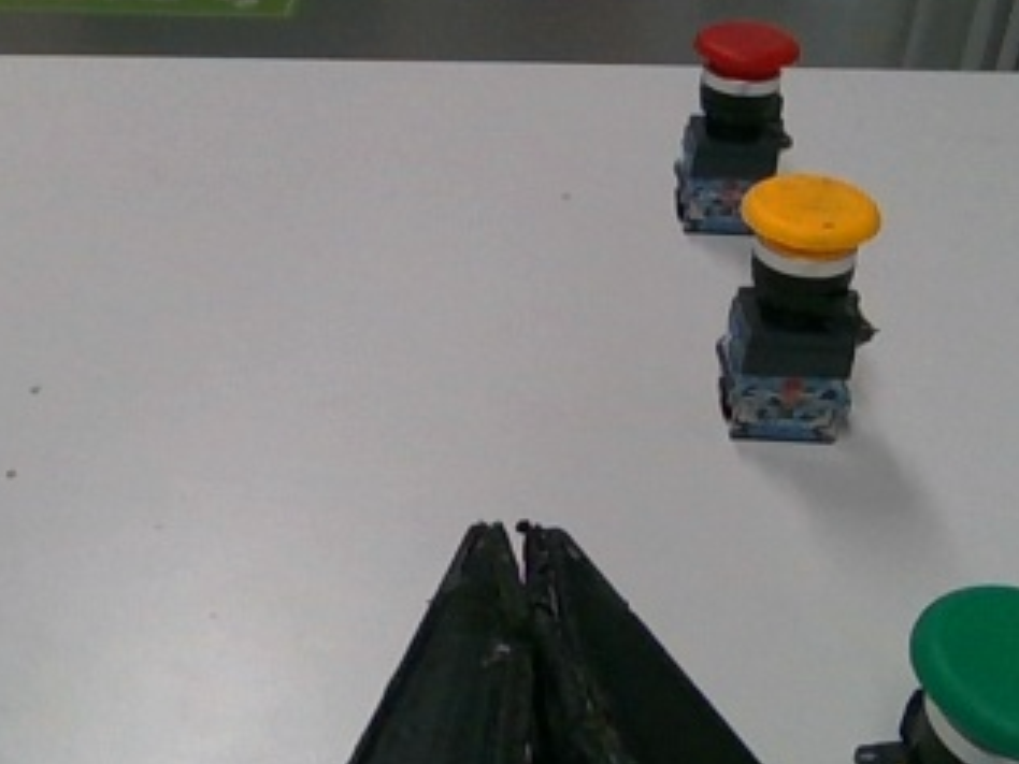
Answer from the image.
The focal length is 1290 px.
1. In a left-right mirrored copy of this photo, which side shows the red cap at <743, 49>, left or right?
Left
2. Should a centred tool travel away from or towards the right side of the frame to grab the yellow button at <807, 214>?
Towards
